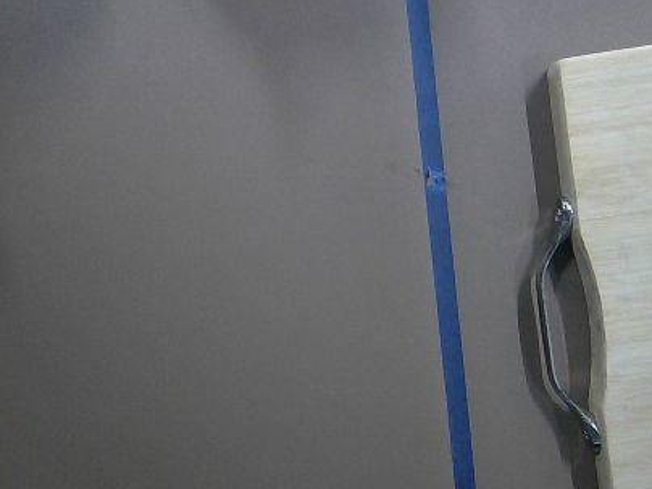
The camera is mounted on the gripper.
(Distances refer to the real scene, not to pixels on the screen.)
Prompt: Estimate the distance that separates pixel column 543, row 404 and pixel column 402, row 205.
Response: 4.4 inches

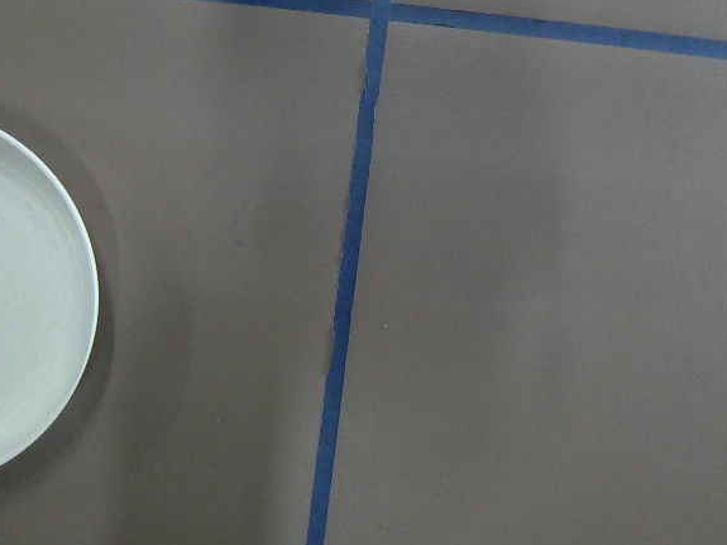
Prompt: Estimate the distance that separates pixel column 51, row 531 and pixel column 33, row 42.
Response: 11.1 inches

